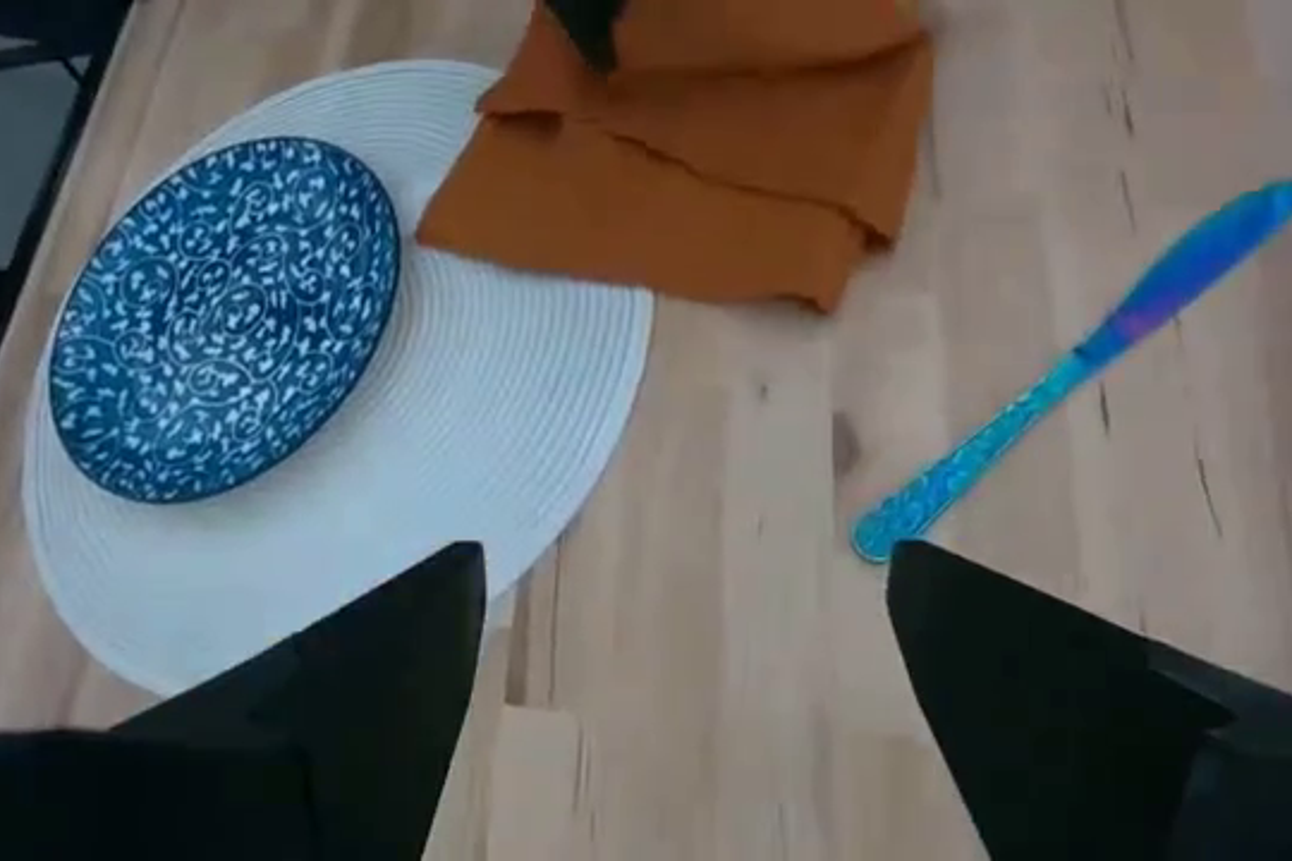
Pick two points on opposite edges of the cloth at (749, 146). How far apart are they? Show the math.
Physical size ≈ 22.0 cm
Opposite edges: (479, 124), (915, 160)
Size in the image = √((915 − 479)² + (160 − 124)²) = 437 px
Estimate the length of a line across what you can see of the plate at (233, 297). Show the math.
Physical size ≈ 21.0 cm
Opposite edges: (81, 471), (366, 168)
Size in the image = √((366 − 81)² + (471 − 168)²) = 416 px
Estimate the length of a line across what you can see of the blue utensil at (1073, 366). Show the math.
Physical size ≈ 22.5 cm
Opposite edges: (857, 551), (1290, 182)
Size in the image = √((1290 − 857)² + (551 − 182)²) = 569 px
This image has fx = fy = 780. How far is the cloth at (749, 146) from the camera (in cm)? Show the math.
Depth = focal length × physical size ÷ size in the image = 780 × 22.0 ÷ 437 = 39.3 cm
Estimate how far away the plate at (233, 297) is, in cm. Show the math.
Depth = focal length × physical size ÷ size in the image = 780 × 21.0 ÷ 416 = 39.4 cm
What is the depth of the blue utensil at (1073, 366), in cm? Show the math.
Depth = focal length × physical size ÷ size in the image = 780 × 22.5 ÷ 569 = 30.8 cm
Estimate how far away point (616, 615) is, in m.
0.313
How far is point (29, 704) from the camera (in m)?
0.371
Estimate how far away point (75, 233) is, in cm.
48.6
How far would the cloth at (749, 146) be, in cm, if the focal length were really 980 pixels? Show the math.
Depth = focal length × physical size ÷ size in the image = 980 × 22.0 ÷ 437 = 49.3 cm
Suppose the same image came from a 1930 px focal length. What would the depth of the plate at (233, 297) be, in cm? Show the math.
Depth = focal length × physical size ÷ size in the image = 1930 × 21.0 ÷ 416 = 97.4 cm
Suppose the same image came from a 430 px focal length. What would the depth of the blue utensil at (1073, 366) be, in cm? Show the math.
Depth = focal length × physical size ÷ size in the image = 430 × 22.5 ÷ 569 = 17.0 cm
